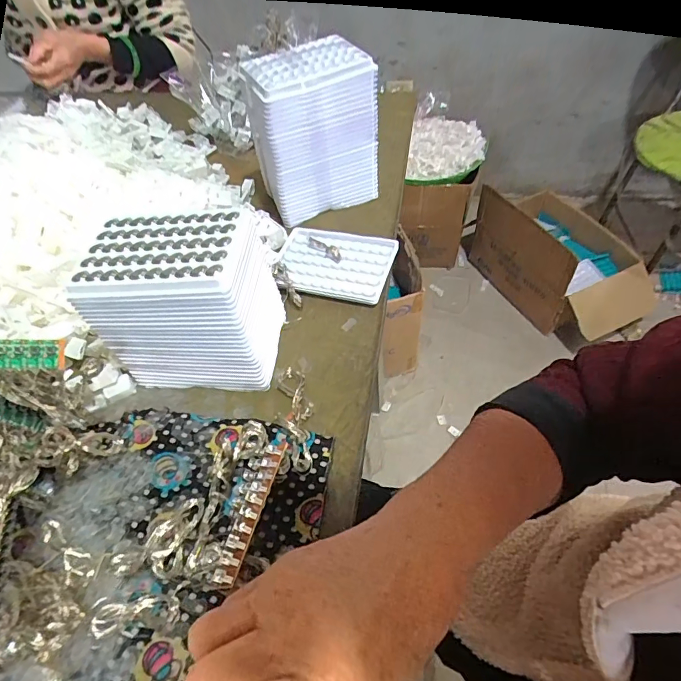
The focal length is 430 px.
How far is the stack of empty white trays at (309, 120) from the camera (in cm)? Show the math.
Endpoints: (308, 42), (308, 220)
Physical size ≈ 21.4 cm
Size in the image = 220 - 42 = 178 px
Depth = focal length × physical size / size in the image = 430 × 21.4 / 178 = 51.7 cm
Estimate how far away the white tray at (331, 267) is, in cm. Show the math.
Endpoints: (278, 257), (390, 271)
Physical size ≈ 12.7 cm
Size in the image = √((390 - 278)² + (271 - 257)²) = 113 px
Depth = focal length × physical size / size in the image = 430 × 12.7 / 113 = 48.3 cm
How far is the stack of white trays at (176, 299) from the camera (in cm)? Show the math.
Endpoints: (68, 299), (281, 299)
Physical size ≈ 18.7 cm
Size in the image = 281 - 68 = 213 px
Depth = focal length × physical size / size in the image = 430 × 18.7 / 213 = 37.8 cm
